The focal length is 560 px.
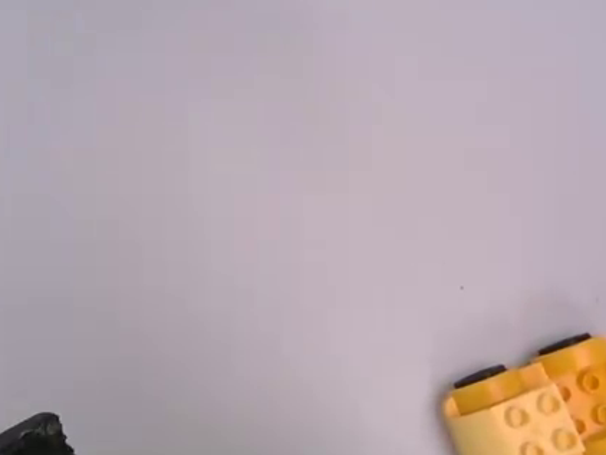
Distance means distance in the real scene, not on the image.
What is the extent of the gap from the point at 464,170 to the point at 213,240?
0.481 feet

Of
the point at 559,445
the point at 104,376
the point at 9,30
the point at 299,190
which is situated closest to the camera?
the point at 559,445

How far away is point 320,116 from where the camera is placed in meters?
0.33

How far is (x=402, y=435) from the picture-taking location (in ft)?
0.89

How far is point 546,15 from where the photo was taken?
1.168ft

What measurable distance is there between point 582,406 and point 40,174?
30.3 cm

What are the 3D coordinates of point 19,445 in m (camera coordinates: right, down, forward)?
(-0.041, 0.032, 0.082)

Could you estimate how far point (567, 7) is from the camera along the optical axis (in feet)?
1.18

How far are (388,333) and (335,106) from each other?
0.445 ft

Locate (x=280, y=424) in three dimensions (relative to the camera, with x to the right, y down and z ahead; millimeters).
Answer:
(-11, 96, 272)

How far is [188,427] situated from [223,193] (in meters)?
0.12

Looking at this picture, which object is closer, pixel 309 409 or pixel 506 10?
pixel 309 409

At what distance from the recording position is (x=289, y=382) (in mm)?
278

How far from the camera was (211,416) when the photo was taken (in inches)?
10.73

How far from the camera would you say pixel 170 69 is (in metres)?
0.34

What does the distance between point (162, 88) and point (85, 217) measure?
8.8 centimetres

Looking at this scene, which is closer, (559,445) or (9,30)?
(559,445)

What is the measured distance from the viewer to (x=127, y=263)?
0.978ft

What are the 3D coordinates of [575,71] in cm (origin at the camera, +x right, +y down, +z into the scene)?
(17.0, -9.8, 34.2)

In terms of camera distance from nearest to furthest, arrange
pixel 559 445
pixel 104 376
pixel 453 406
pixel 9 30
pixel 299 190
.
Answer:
pixel 559 445 → pixel 453 406 → pixel 104 376 → pixel 299 190 → pixel 9 30

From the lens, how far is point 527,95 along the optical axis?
0.34 meters

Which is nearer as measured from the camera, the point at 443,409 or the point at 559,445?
the point at 559,445

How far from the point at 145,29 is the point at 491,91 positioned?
0.21 metres
